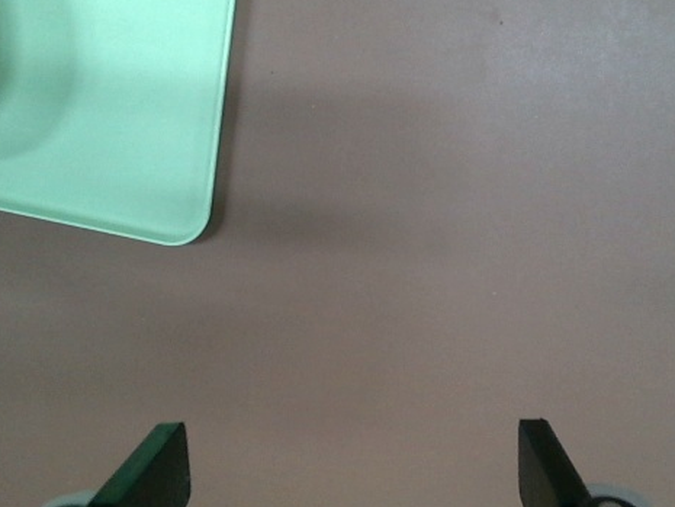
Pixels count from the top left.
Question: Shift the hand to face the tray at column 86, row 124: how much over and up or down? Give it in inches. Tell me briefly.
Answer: 9.3 inches to the left and 4.2 inches up, then it's aligned.

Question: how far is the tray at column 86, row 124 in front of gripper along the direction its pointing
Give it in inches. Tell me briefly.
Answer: Close to 12.2 inches.

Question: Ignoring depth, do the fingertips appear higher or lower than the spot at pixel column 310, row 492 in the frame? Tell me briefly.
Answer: In the frame, the fingertips appear higher than the spot at pixel column 310, row 492.

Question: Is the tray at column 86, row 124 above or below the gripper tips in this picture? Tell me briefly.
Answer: In the picture, the tray at column 86, row 124 is above the gripper tips.

